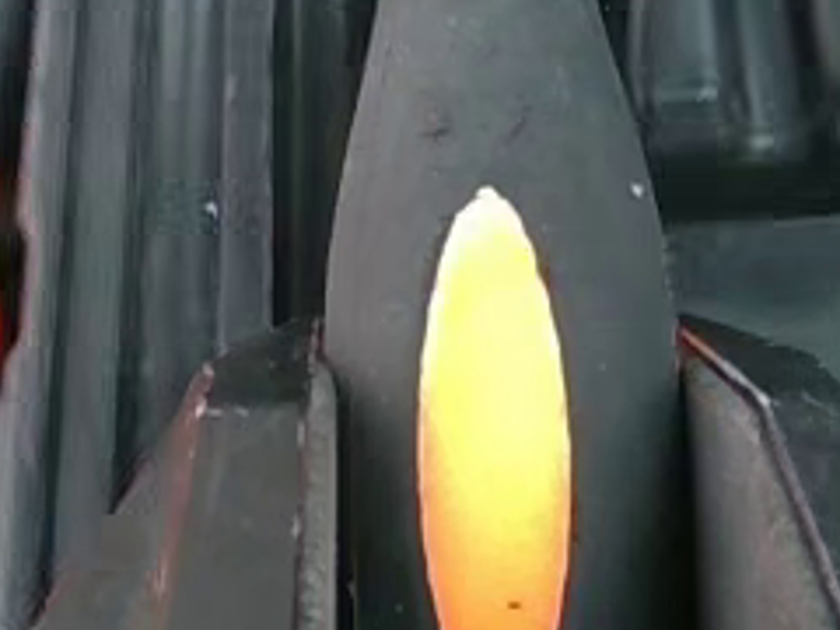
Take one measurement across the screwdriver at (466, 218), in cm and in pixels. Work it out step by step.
True size ~ 1.9 cm
Edge pixels: (333, 223), (655, 211)
Size in pixels = sqrt((655 - 333)**2 + (223 - 211)**2) = 322 px
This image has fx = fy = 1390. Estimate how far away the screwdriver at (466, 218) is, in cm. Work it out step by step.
Distance from the camera = focal length * true size / size in pixels = 1390 * 1.9 / 322 = 8.2 cm
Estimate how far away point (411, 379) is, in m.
0.078
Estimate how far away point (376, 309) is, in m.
0.080
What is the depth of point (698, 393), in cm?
8.0
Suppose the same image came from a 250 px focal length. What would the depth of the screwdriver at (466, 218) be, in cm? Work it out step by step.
Distance from the camera = focal length * true size / size in pixels = 250 * 1.9 / 322 = 1.5 cm
